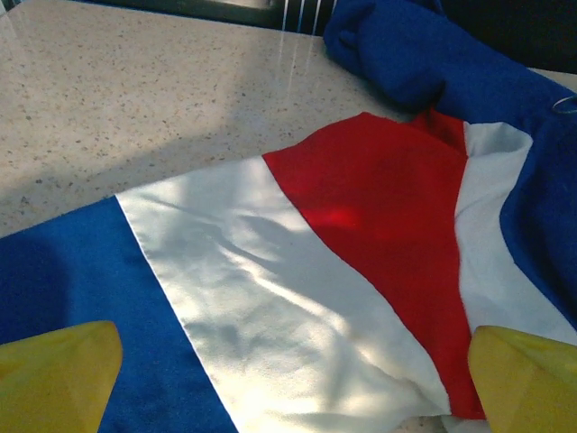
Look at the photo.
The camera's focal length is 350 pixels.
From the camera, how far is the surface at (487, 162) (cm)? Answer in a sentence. The surface at (487, 162) sits 21.2 cm from the camera.
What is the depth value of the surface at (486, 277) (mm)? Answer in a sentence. From where the picture was taken, the surface at (486, 277) is about 183 mm away.
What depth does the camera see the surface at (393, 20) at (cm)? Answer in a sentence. The surface at (393, 20) lies at roughly 30.4 cm from the camera.
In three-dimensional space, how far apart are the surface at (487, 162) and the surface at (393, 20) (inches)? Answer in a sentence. The surface at (393, 20) lies at a distance from the surface at (487, 162) of about 6.6 in.
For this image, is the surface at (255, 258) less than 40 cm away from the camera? Yes
